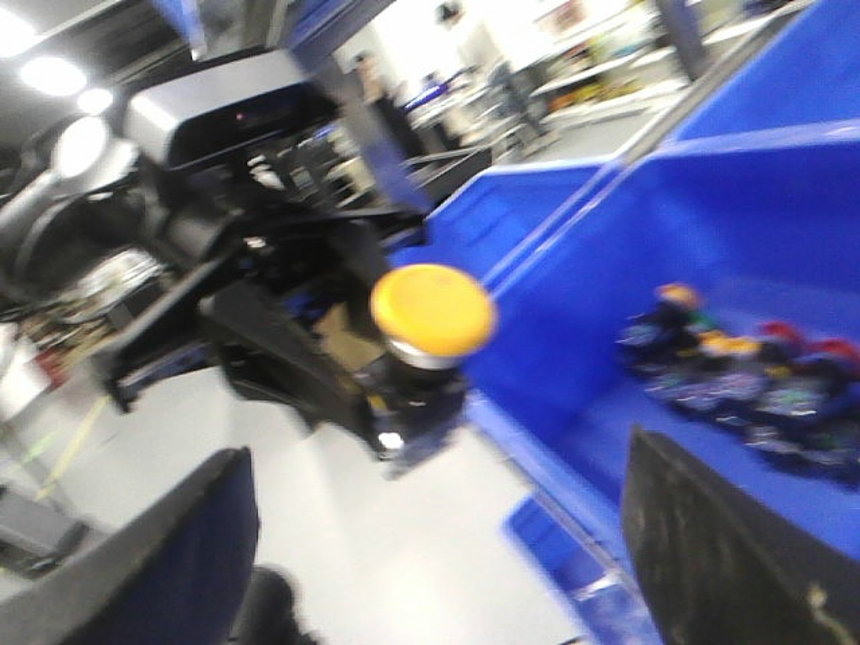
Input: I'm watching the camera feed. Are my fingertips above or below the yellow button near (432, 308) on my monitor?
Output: below
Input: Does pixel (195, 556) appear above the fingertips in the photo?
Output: no
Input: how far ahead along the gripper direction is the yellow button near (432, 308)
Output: approx. 93 mm
